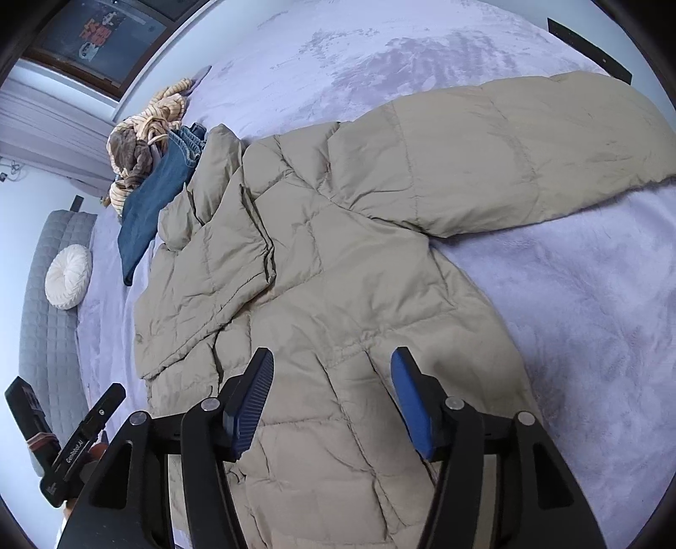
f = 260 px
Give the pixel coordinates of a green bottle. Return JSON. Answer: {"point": null}
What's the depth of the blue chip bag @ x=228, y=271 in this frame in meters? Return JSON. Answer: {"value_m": null}
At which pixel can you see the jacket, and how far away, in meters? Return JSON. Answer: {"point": [338, 262], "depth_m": 0.202}
